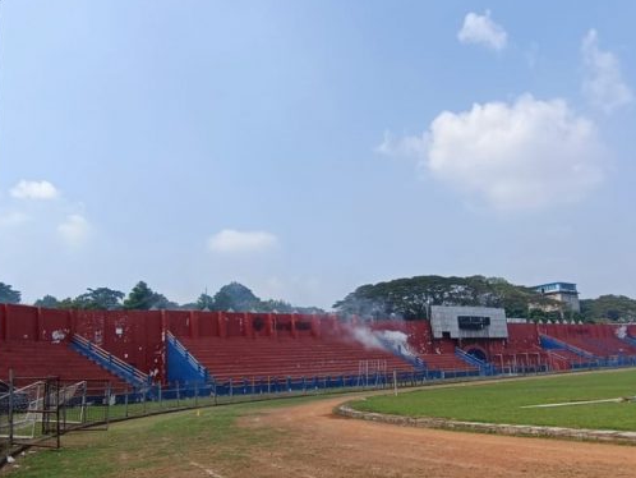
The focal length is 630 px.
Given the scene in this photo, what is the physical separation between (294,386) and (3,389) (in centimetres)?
1940

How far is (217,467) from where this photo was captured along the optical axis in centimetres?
982

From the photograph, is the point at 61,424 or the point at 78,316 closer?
the point at 61,424

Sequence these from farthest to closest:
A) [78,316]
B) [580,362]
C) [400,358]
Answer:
[580,362]
[400,358]
[78,316]

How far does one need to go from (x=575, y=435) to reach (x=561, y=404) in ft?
26.0

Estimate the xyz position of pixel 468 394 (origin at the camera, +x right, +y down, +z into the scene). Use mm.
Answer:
(6671, 7023, 27638)

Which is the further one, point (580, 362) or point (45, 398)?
point (580, 362)

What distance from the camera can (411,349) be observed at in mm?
63062

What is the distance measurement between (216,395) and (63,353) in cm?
966

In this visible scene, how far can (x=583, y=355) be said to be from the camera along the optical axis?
73.7m

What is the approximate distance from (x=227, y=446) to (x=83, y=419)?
29.0ft

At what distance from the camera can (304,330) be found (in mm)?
55493

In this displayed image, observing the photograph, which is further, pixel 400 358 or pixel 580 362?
pixel 580 362

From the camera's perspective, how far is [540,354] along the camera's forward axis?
67.4 meters

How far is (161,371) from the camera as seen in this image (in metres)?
42.8

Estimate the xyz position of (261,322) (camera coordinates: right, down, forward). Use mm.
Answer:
(-4802, 7236, 52267)

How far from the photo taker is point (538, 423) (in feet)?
42.6

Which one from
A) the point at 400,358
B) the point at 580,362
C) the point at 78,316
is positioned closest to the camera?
the point at 78,316

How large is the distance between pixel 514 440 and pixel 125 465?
714 cm

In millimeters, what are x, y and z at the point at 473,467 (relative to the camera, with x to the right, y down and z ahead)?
(2250, 3346, 8949)

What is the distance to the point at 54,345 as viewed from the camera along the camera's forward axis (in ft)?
123

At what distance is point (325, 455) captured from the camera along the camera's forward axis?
35.2 feet

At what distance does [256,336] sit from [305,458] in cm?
4118
